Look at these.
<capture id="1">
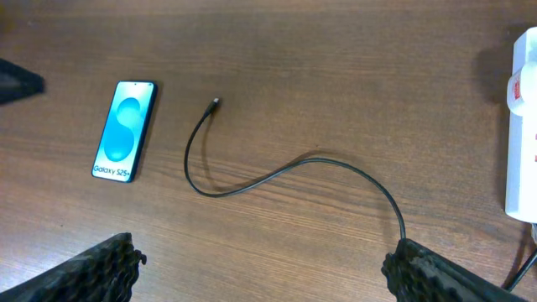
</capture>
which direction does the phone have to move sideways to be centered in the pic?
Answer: right
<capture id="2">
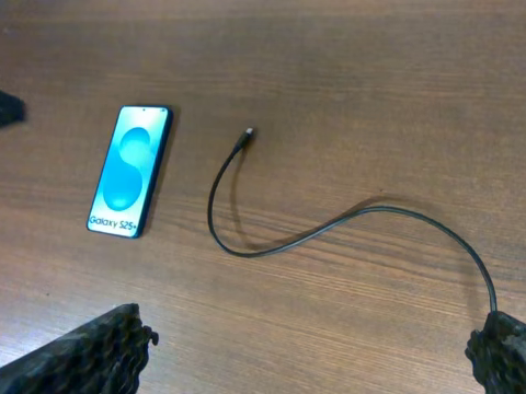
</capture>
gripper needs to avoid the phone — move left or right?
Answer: right
